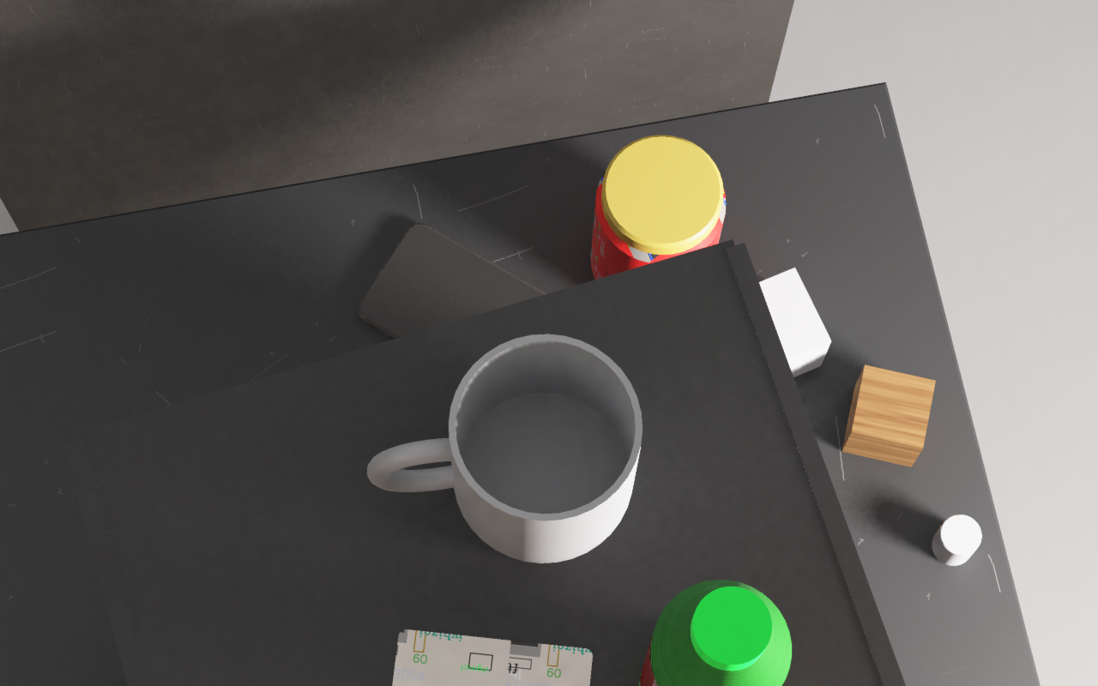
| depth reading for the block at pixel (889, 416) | 1.38 meters |
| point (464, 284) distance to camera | 1.44 meters |
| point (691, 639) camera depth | 0.91 meters |
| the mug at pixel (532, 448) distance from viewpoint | 1.07 meters |
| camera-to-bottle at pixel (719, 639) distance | 0.90 meters |
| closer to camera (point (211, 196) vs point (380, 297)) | point (380, 297) |
